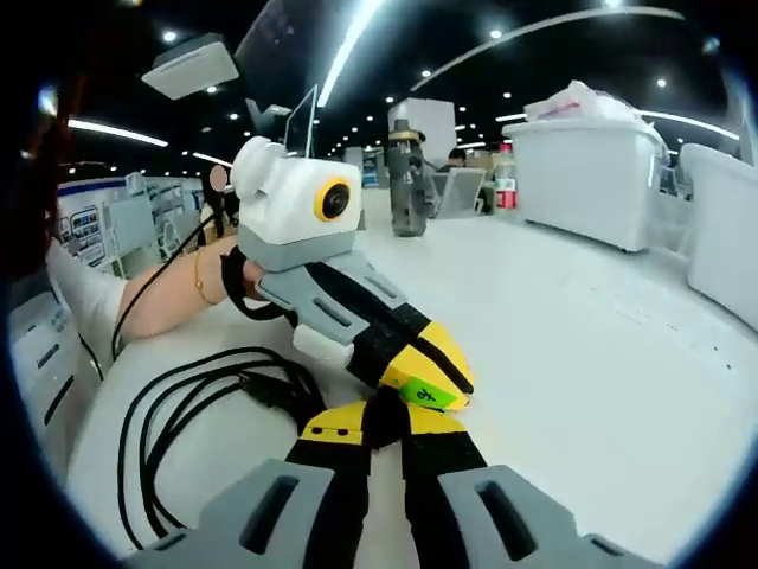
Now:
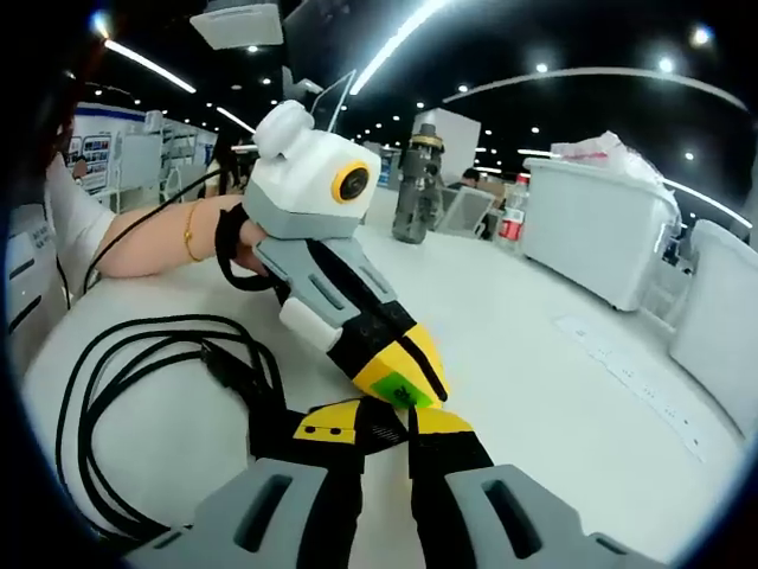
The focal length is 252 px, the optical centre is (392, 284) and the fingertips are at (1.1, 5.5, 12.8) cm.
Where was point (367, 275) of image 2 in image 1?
[373, 284]
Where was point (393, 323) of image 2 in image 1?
[405, 327]
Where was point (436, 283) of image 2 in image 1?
[444, 270]
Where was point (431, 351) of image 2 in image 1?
[451, 347]
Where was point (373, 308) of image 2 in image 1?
[383, 316]
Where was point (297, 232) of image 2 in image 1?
[294, 261]
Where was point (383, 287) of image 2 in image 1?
[390, 292]
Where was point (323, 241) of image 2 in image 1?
[323, 261]
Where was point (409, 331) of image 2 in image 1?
[423, 331]
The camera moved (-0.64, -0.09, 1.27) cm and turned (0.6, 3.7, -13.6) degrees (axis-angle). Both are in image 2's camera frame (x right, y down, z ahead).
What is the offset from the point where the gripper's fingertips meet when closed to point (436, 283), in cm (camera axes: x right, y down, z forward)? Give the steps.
Same point in image 1: (444, 270)
Lens distortion: small
Corrected for the turn = (444, 270) rotated by (-0.6, -3.7, 13.6) degrees = (429, 283)
Parallax in x = 429 − 436 = -7 px, too small to triangulate
Depth by eye ≈ 31.8 cm
Right of the camera = (x − centre x) × depth / focal length = (436 − 392) × 31.8 / 252 = 5.6 cm
Down from the camera = (y − centre y) × depth / focal length = (283 − 284) × 31.8 / 252 = -0.1 cm
Offset = (right, down, depth) − fingertips = (5.6, -0.1, 31.8) − (1.1, 5.5, 12.8) = (4.5, -5.6, 19.0) cm
If I closed now, would that point be between the fingertips? no
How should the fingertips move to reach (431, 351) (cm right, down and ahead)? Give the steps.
Same point in image 1: (451, 347)
Lens distortion: small
Corrected for the turn = (451, 347) rotated by (-0.6, -3.7, 13.6) degrees = (418, 359)
Parallax in x = 418 − 431 = -13 px
Pixels from centre = 418 − 392 = 26 px
Depth = (focal length × move right − pixels from centre × move ahead) / parallax = (252 × (-0.64) − 26 × 1.27) / (-13) = (-161.28 − 33.02) / (-13) = -194.3 / (-13) = 14.9 cm
Right of the camera ≈ 2.4 cm
Down from the camera ≈ 4.1 cm
Offset = (right, down, depth) − fingertips = (2.4, 4.1, 14.9) − (1.1, 5.5, 12.8) = (1.3, -1.4, 2.1) cm
If I closed now, would that point be between the fingertips? no
